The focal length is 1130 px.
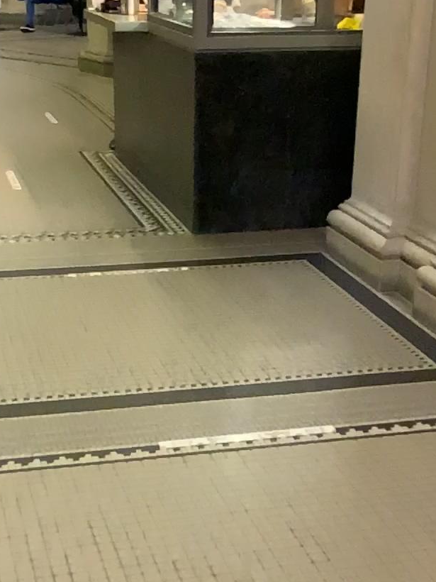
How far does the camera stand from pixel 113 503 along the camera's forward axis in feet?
10.3

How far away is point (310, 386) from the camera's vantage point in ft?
13.2

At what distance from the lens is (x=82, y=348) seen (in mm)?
4325

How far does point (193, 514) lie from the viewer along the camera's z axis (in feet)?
10.2

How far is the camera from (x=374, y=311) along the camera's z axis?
16.0 ft

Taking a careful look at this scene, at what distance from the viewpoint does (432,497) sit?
3.25 meters

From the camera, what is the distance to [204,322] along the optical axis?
15.3 ft
